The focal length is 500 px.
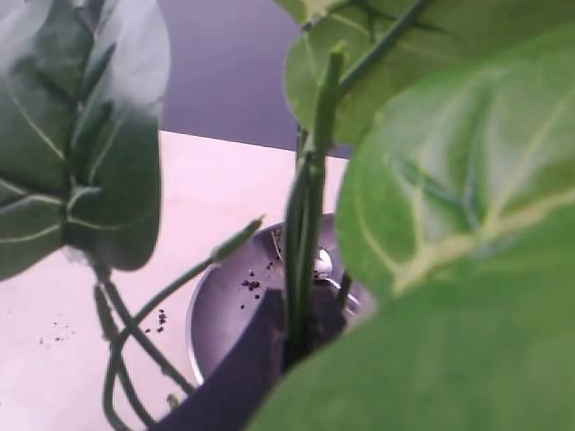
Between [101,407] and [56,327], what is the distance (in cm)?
8.3

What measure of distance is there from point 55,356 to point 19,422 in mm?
48

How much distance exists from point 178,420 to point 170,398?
250 mm

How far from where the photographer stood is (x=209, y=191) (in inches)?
20.80

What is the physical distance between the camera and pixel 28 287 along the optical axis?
1.286 ft

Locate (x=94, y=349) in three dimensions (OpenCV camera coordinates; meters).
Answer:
(-0.126, 0.088, 0.335)

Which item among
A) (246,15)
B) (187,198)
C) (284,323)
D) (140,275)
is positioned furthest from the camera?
(246,15)

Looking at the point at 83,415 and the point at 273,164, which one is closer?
the point at 83,415

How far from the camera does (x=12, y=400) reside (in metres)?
0.302

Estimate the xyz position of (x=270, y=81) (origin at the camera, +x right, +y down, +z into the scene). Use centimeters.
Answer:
(-3.0, -23.9, 87.2)

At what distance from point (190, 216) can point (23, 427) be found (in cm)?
23.6

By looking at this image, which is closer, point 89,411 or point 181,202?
point 89,411

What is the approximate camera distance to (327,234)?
1.434 feet

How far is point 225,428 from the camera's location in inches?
2.59

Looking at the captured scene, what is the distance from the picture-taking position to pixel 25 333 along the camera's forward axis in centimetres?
34.9

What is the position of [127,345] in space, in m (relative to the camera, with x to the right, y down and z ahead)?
(-0.106, 0.086, 0.339)

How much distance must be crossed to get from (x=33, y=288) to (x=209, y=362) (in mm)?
167

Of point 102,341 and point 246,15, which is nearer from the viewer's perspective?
point 102,341

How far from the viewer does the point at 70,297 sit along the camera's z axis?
0.381 metres

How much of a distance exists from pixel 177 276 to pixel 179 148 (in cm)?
26.9

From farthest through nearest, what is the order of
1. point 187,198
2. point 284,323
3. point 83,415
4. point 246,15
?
point 246,15
point 187,198
point 83,415
point 284,323

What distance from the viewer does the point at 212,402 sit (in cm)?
7.3

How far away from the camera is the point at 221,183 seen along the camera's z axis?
0.545 meters
